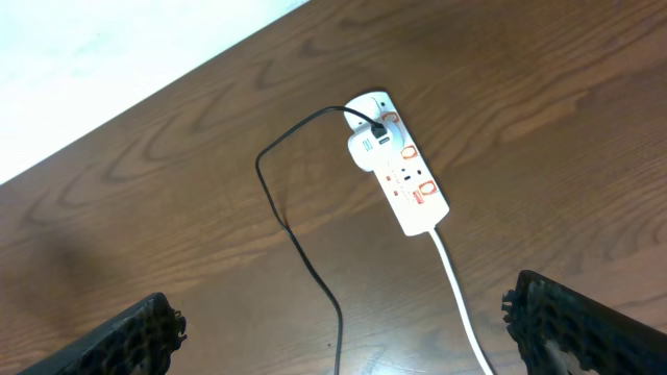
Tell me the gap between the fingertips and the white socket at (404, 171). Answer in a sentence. The distance from the fingertips to the white socket at (404, 171) is 0.372 m.
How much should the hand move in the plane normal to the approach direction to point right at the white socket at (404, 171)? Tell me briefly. It's 0.096 m to the right and 0.098 m down.
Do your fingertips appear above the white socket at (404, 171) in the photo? No.
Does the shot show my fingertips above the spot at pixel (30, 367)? Yes.
